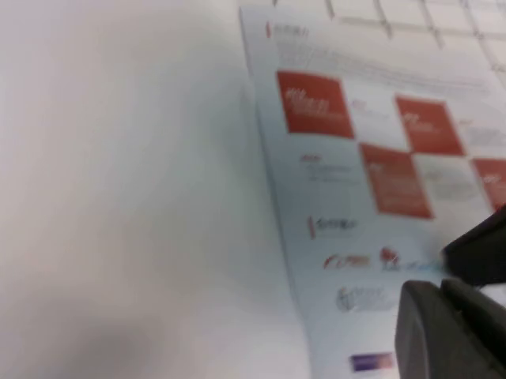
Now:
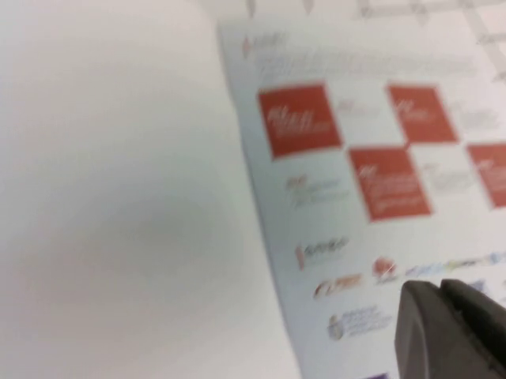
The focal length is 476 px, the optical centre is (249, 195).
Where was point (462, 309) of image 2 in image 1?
on the gripper
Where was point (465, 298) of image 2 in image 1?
on the gripper
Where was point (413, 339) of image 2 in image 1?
on the gripper
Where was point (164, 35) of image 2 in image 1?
out of view
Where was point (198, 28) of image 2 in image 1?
out of view
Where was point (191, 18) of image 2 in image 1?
out of view
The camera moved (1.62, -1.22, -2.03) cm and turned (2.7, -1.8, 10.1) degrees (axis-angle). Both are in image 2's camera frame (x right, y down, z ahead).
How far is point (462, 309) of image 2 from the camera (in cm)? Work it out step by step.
Match in image 1: it moves with the camera, so can't triangulate
Depth by eye ≈ 9.5 cm
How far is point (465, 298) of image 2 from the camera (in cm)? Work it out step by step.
Match in image 1: it moves with the camera, so can't triangulate
Depth by eye ≈ 10.0 cm
